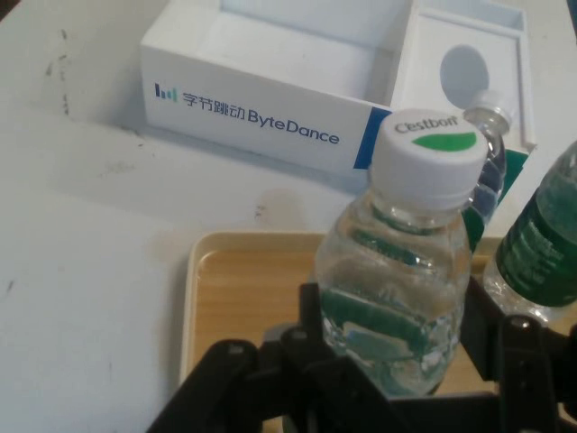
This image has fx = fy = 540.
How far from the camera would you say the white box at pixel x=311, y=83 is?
52.7 centimetres
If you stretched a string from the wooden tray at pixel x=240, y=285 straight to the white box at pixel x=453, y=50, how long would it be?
27.1 centimetres
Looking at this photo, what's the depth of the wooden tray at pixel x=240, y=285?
37.5 centimetres
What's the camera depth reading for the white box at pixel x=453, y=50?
46.6 centimetres
